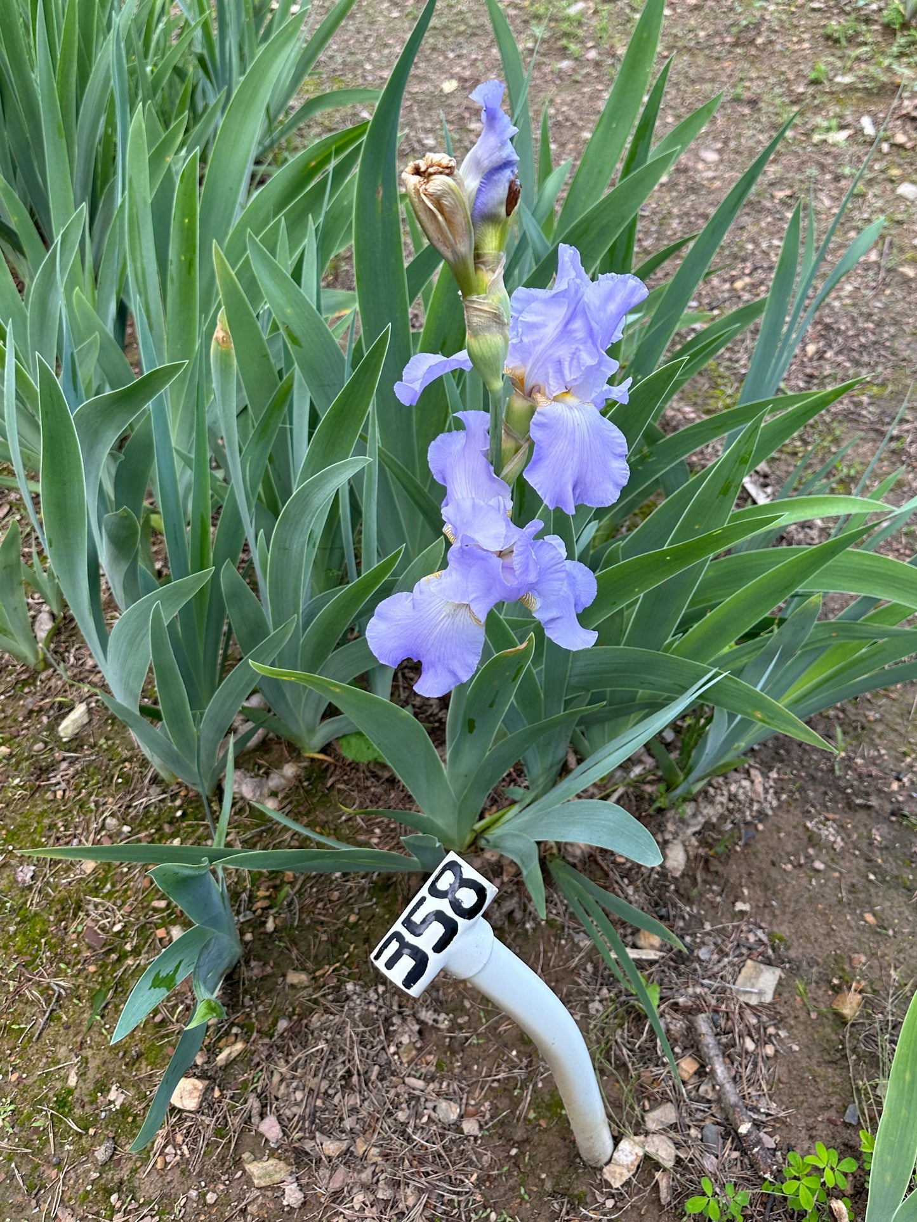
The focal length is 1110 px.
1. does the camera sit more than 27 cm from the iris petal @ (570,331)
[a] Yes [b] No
a
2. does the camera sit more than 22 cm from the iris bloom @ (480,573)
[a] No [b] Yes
b
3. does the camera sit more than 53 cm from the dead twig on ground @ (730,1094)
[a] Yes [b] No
a
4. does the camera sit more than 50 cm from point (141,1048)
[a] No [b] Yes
b
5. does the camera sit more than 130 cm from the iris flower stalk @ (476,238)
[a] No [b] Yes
a
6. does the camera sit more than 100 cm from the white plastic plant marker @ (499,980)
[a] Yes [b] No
b
